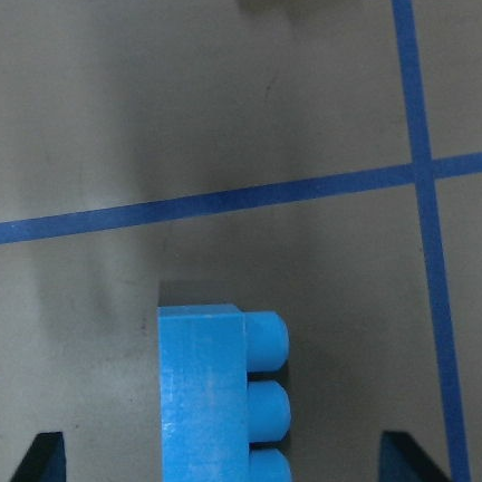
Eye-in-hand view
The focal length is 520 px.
How deep is the brick @ (217, 413) relative to the fingertips, in the gripper's pointing direction, in metres? Round it. Digits only.
0.06

